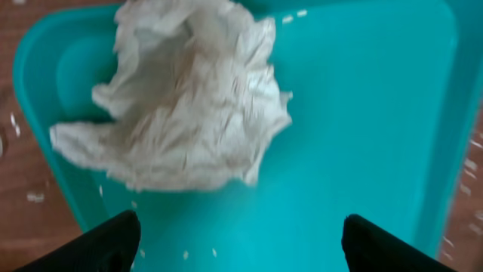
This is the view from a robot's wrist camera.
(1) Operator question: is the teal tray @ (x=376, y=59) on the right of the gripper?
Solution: yes
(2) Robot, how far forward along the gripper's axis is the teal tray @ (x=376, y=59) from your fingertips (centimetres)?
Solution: Projected onto the approach axis, the distance from the fingertips to the teal tray @ (x=376, y=59) comes to 10.9 cm.
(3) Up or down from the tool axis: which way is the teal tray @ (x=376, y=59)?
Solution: For pointing at the teal tray @ (x=376, y=59), the required vertical shift in the gripper's frame is up.
